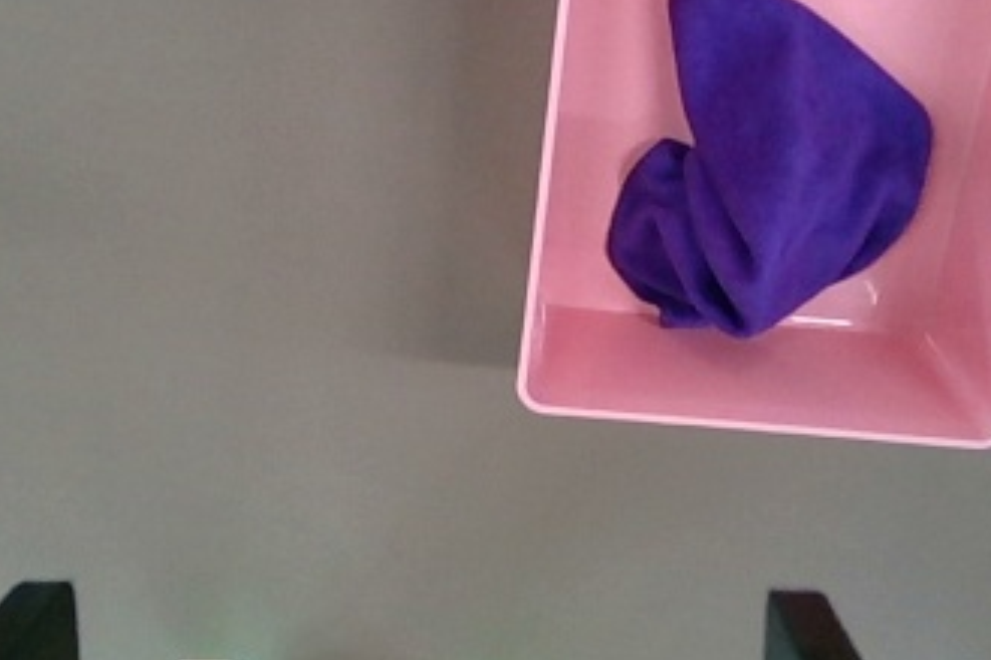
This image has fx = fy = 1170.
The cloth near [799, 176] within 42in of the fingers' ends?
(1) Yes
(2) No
1
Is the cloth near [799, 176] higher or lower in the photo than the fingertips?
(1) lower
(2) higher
2
